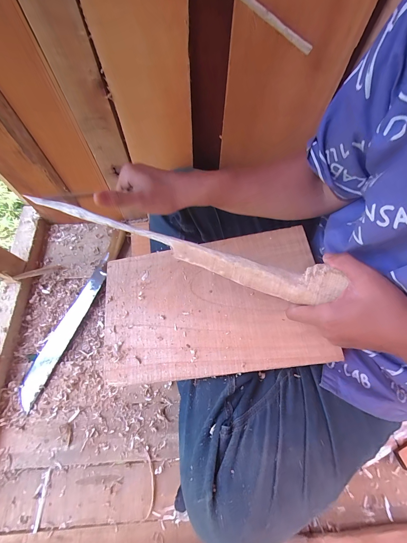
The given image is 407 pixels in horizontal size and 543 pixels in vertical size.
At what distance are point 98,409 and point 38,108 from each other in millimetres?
528

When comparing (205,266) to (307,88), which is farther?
(307,88)

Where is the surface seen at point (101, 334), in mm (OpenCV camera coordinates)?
(-222, 137, 538)

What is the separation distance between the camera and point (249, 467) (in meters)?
0.266

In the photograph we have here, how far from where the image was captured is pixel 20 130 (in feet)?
1.318

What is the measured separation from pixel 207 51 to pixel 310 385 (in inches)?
17.92

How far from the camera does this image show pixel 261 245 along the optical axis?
0.391 meters

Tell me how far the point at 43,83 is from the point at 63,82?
0.033 metres

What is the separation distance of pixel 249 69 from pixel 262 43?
3.1 cm

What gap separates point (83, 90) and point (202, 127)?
17.9 cm

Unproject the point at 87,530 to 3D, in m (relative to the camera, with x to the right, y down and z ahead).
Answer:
(-0.193, 0.430, 0.411)

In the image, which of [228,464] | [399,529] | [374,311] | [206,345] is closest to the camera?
[374,311]

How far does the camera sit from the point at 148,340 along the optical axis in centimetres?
36.4

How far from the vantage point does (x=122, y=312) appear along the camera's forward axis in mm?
389

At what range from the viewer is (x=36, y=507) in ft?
1.379

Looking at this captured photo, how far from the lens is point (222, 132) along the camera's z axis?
1.391 feet

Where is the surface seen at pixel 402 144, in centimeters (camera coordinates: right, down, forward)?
(15.9, -10.1, 19.8)

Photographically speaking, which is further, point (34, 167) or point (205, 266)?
point (34, 167)

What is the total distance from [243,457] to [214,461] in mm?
33

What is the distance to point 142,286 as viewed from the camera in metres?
0.399

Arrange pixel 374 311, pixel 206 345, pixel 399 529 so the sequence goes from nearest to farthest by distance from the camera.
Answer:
pixel 374 311, pixel 206 345, pixel 399 529

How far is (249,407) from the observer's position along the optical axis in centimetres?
30.7
